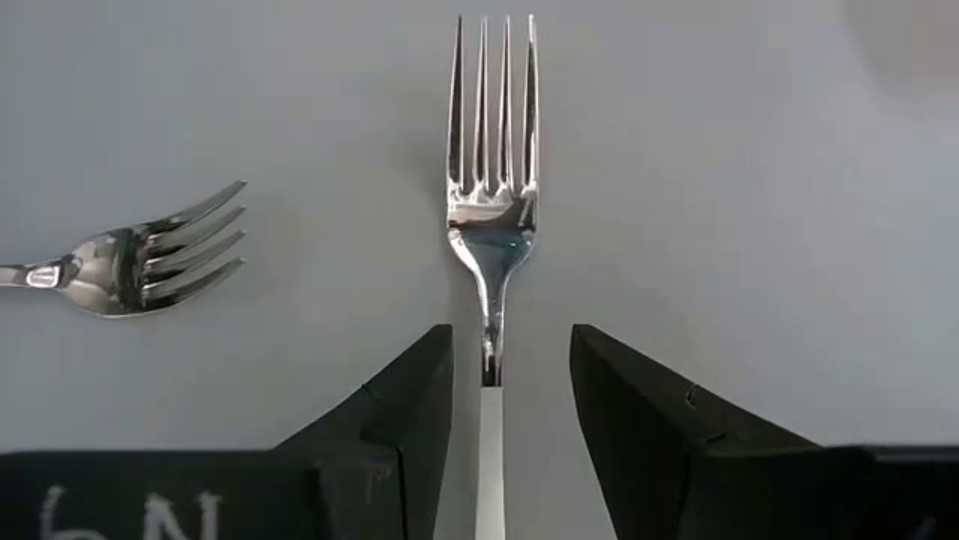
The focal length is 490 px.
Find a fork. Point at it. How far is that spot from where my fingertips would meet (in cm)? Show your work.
Where the fingertips would meet: pixel (524, 350), depth: about 10.9 cm
Fork: pixel (128, 272), depth: about 12.1 cm
Ahead = object depth - fingertip depth = 12.1 - 10.9 = 1.2 cm
Right of the fingertips: about -9.9 cm
Down from the fingertips: about -1.7 cm
Straight-line distance = sqrt(ahead^2 + right^2 + down^2) = sqrt(1.2^2 + (-9.9)^2 + (-1.7)^2) = 10.1 cm
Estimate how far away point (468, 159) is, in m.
0.13
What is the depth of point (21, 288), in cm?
12.3
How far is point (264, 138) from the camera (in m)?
0.14
